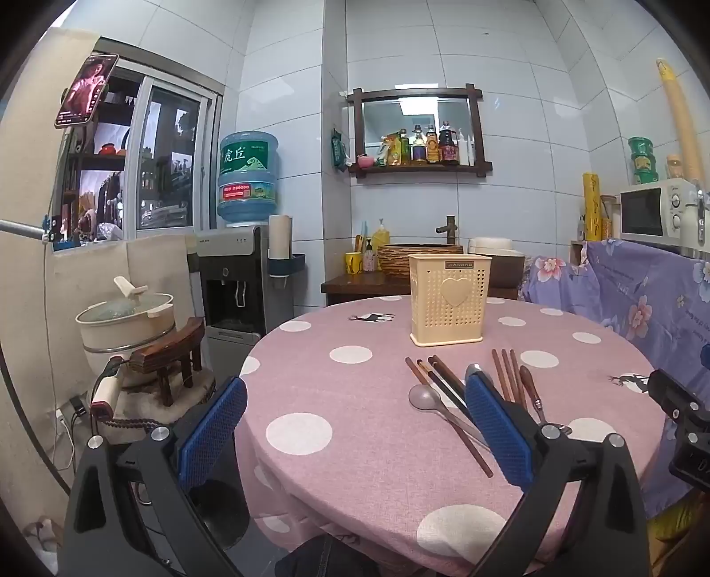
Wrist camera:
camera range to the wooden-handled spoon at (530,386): 29 cm
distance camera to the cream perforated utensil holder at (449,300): 44 cm
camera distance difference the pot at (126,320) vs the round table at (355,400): 10 cm
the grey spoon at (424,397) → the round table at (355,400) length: 8 cm
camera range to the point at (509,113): 109 cm
